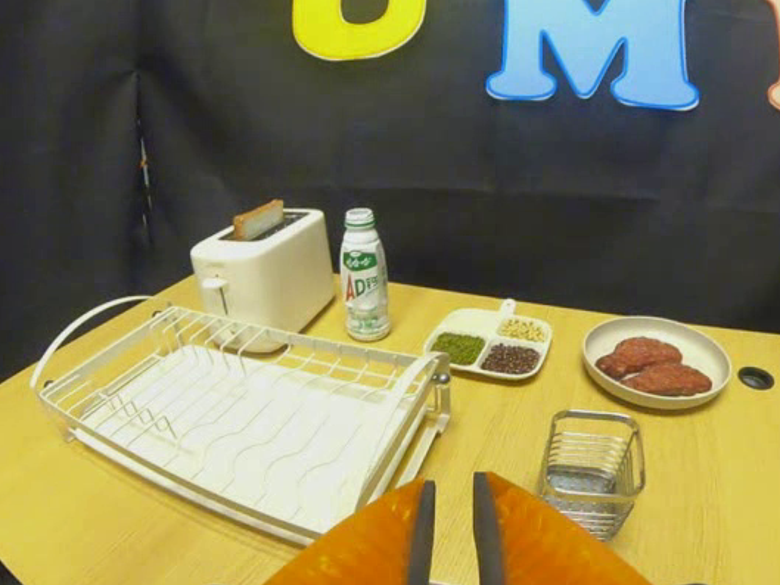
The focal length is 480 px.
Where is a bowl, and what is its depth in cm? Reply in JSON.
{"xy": [597, 354], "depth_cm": 62.0}
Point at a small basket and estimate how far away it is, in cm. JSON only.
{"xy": [590, 470], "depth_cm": 38.9}
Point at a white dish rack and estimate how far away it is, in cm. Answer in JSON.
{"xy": [242, 426], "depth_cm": 45.2}
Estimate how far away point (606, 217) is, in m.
0.768
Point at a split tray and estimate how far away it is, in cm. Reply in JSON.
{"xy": [490, 342], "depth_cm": 63.8}
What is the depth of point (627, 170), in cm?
72.6
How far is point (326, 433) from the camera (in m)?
0.454
